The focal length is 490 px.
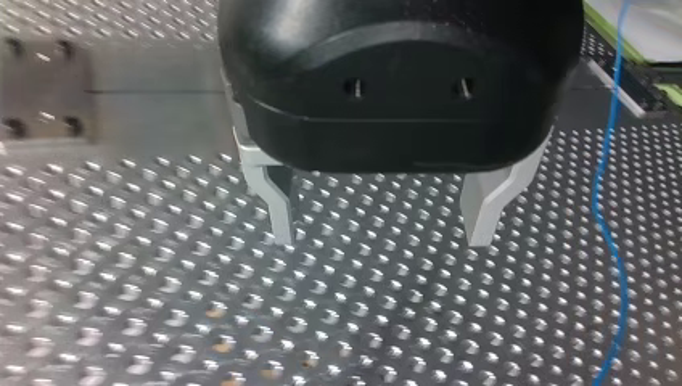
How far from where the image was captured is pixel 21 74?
0.322 meters

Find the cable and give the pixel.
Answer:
[595,206]

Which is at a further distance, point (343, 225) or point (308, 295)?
point (343, 225)

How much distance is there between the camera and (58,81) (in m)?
0.328

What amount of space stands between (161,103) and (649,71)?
63.6 centimetres

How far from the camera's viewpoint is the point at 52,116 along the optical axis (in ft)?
1.013

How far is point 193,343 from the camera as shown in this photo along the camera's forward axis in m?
0.247

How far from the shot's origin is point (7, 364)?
216mm

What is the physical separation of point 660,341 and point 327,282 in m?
0.247

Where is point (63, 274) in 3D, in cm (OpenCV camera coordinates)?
(-14.4, 3.4, 25.0)

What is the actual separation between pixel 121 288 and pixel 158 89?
166 mm

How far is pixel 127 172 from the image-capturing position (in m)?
0.302

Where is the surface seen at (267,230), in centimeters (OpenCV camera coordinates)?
(-4.9, 1.4, 30.6)

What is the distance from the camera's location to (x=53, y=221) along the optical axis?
0.266 m

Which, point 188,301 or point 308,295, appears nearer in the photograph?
point 188,301

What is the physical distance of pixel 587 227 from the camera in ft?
1.337

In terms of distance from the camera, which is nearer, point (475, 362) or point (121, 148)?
point (475, 362)

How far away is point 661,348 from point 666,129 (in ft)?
1.080
